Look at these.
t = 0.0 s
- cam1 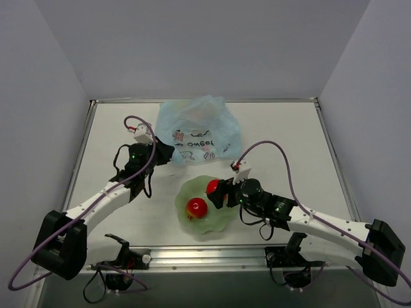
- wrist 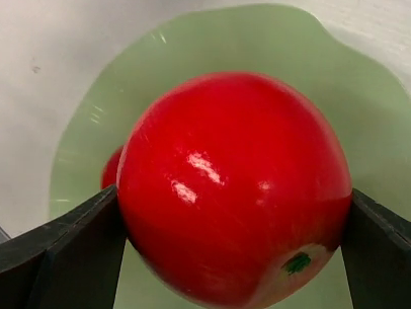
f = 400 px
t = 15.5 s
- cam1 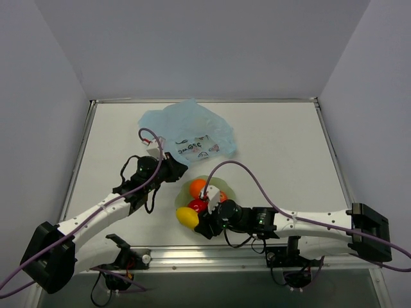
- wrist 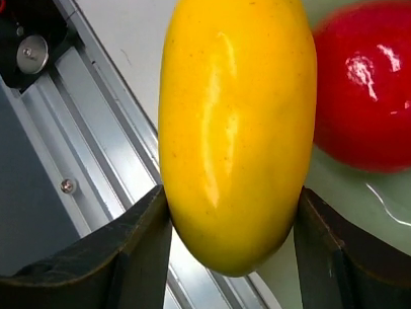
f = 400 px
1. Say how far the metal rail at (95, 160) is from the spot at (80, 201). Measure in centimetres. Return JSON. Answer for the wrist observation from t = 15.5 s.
{"estimate_cm": 3.1}
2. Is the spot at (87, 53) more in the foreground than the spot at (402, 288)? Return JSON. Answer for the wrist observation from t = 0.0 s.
{"estimate": false}
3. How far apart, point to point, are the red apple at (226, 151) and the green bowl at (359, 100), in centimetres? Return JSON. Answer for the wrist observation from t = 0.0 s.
{"estimate_cm": 12.4}
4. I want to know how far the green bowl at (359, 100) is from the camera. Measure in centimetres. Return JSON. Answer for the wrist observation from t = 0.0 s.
{"estimate_cm": 20.2}
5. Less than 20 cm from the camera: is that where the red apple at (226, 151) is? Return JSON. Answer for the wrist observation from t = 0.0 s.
{"estimate": true}
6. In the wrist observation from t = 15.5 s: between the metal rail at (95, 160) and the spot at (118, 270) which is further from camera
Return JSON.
{"estimate": "metal rail at (95, 160)"}
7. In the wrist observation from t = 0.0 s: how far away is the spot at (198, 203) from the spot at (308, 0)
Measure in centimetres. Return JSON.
{"estimate_cm": 21.9}
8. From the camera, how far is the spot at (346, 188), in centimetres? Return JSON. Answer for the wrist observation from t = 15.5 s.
{"estimate_cm": 19.5}
